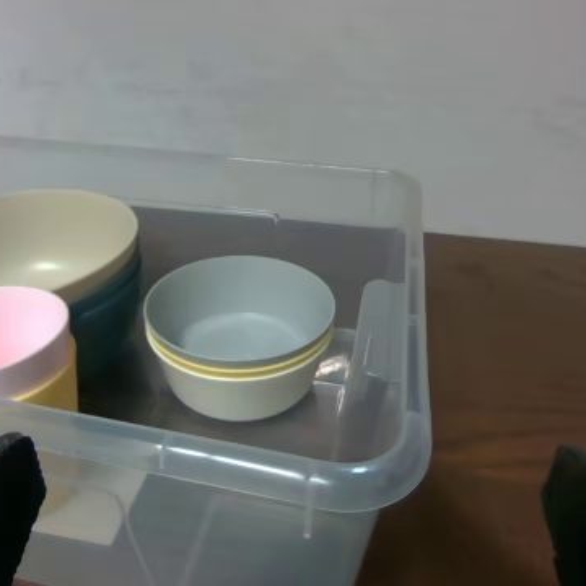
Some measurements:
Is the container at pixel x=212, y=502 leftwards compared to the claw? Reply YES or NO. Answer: YES
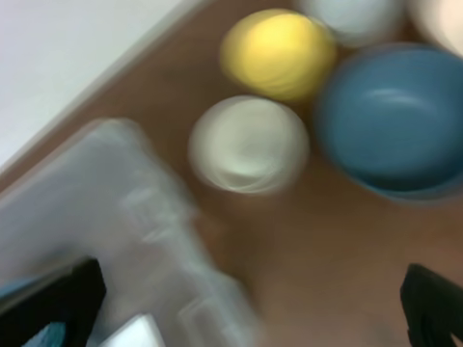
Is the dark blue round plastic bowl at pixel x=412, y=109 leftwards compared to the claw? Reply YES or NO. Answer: NO
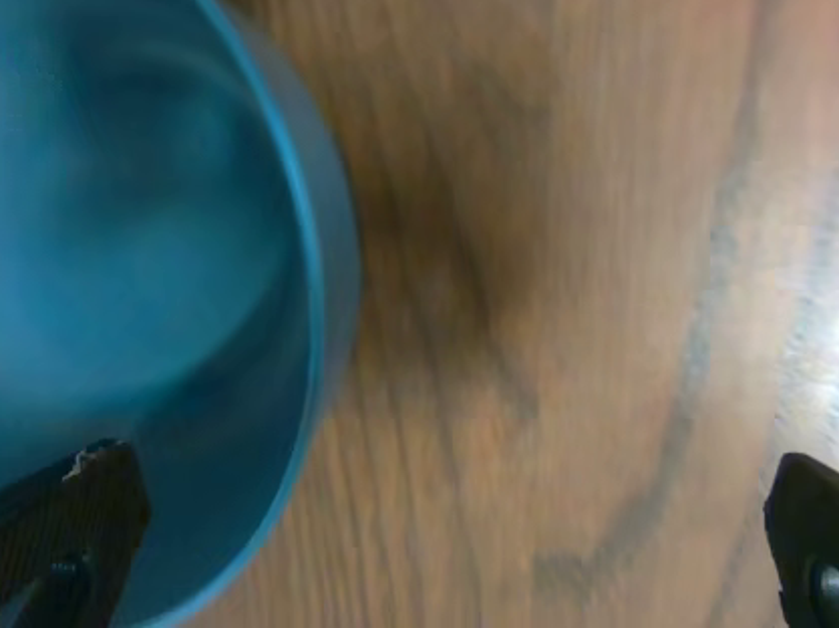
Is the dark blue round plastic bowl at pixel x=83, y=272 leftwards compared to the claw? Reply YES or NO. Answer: YES
